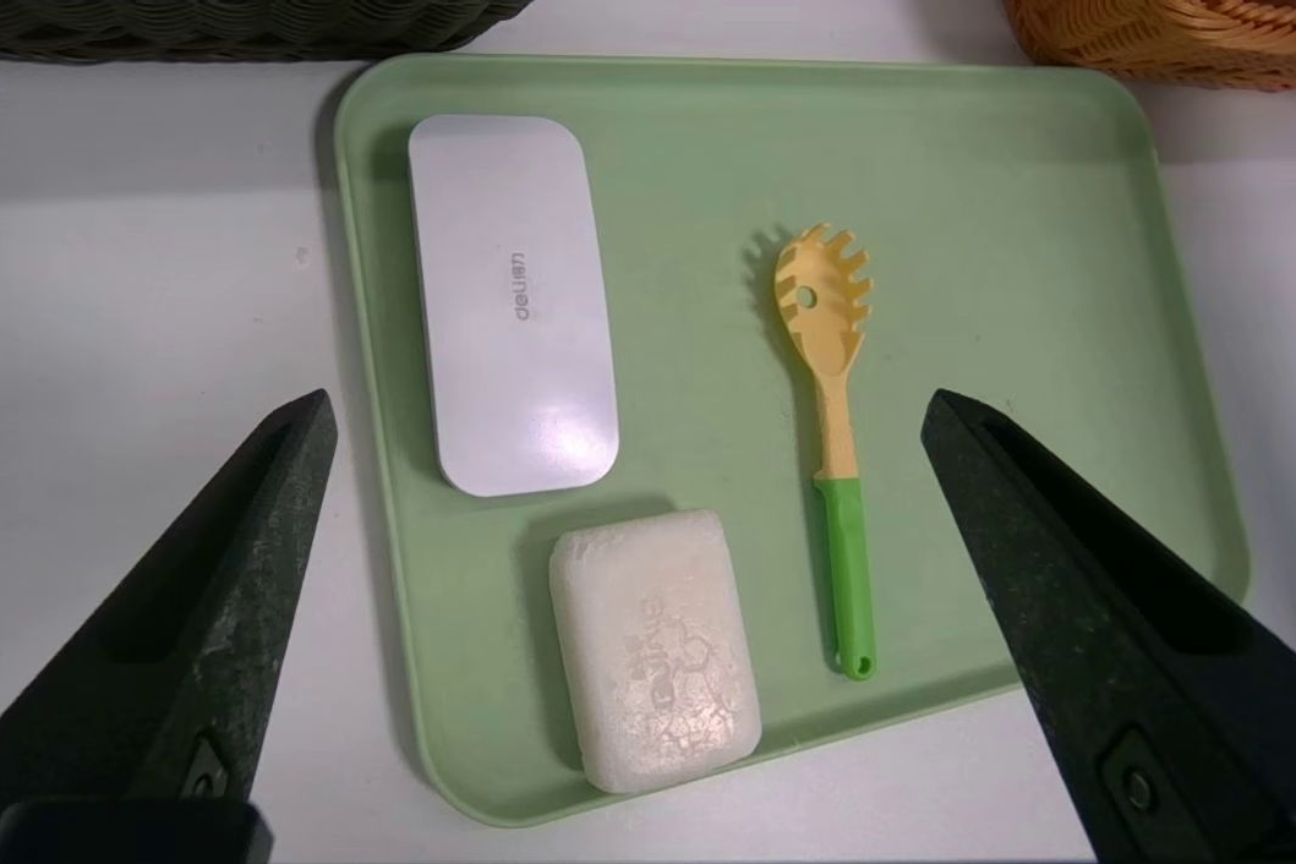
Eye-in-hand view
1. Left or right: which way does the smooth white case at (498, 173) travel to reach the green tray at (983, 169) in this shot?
right
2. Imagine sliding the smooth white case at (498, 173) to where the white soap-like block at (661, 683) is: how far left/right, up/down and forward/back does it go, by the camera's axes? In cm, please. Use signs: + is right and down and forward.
(5.4, 16.9, -0.8)
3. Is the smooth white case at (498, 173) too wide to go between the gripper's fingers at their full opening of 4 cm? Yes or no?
Yes.
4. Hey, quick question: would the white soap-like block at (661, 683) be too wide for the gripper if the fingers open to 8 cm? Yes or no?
No.
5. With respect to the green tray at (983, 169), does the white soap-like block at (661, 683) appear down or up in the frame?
down
